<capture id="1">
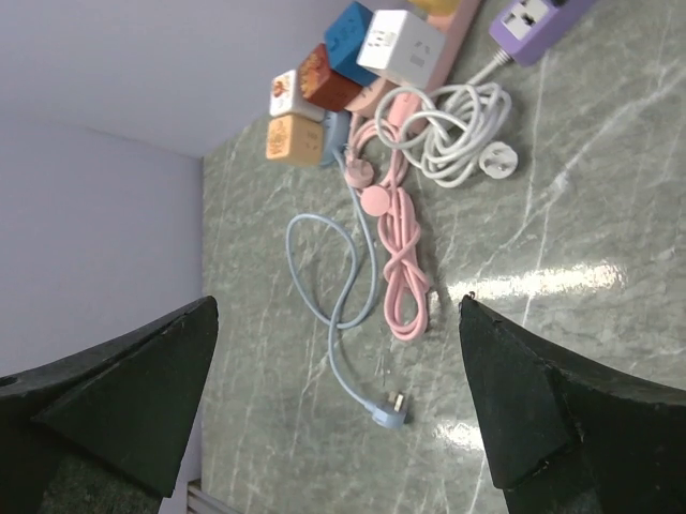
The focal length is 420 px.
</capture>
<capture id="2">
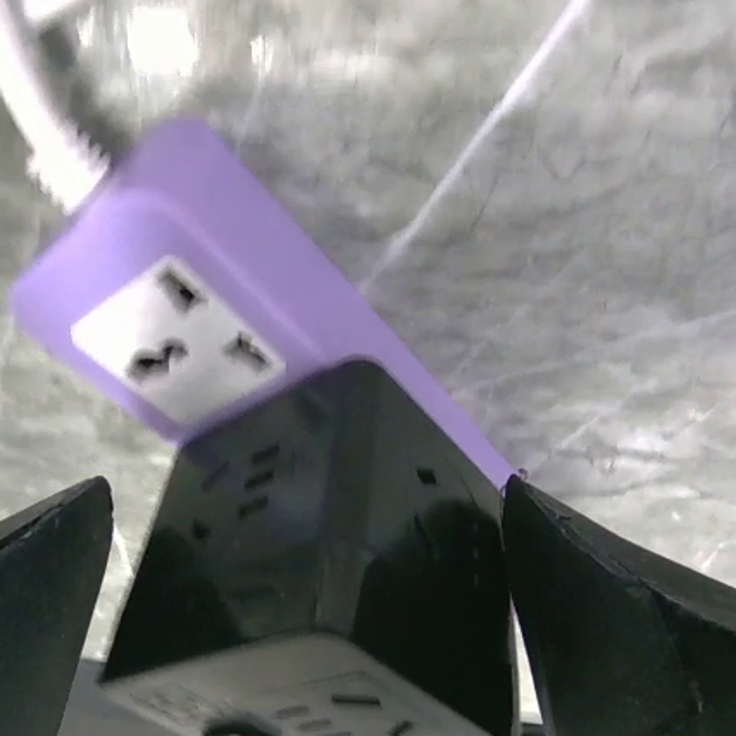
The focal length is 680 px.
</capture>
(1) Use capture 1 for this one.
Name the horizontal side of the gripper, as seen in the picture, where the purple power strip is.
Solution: right
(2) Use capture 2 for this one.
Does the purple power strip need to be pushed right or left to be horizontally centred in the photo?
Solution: right
